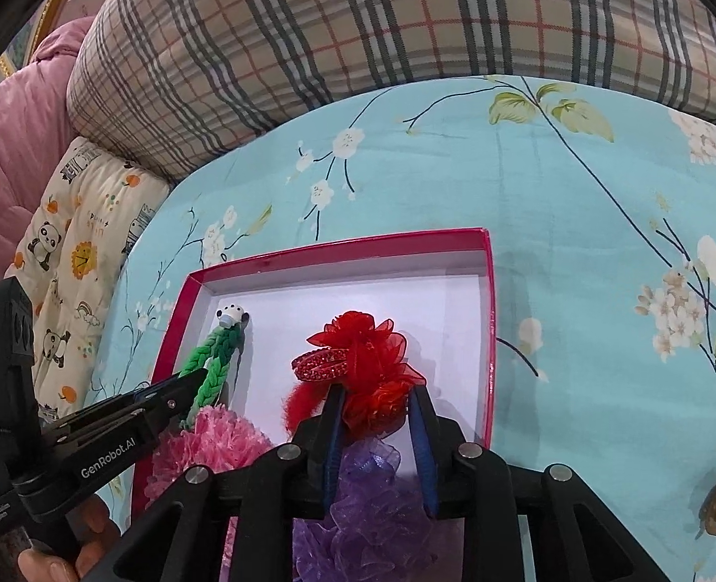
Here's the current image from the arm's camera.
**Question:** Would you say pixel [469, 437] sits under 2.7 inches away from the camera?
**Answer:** Nope.

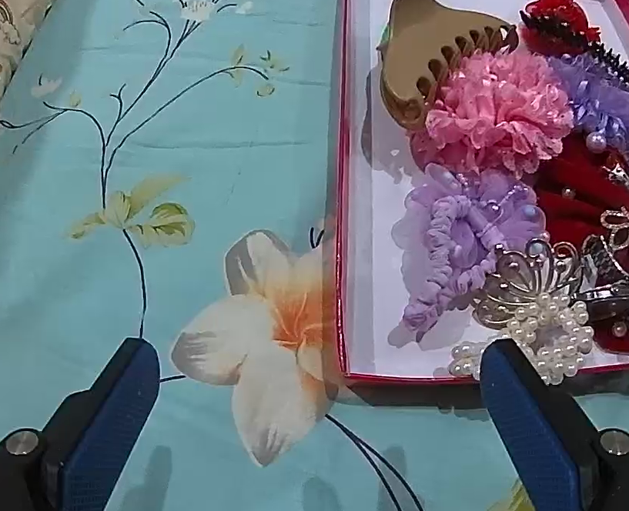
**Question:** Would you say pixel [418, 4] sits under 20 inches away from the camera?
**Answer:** Yep.

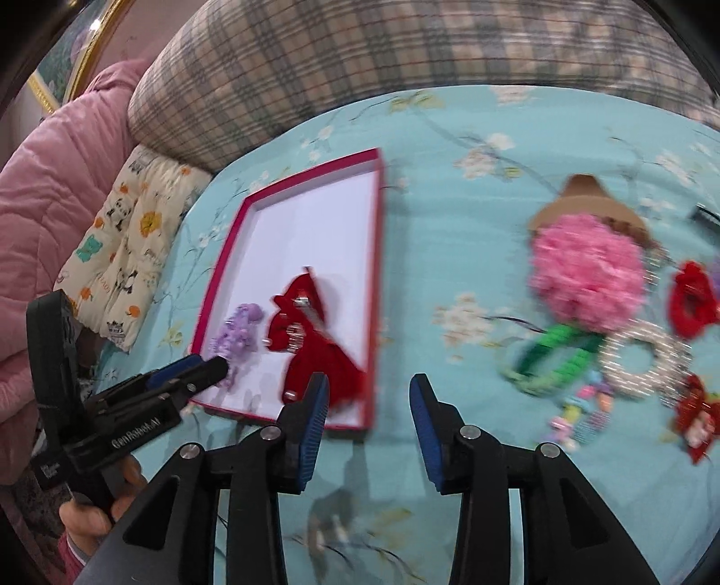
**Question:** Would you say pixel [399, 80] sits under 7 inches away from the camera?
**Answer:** Nope.

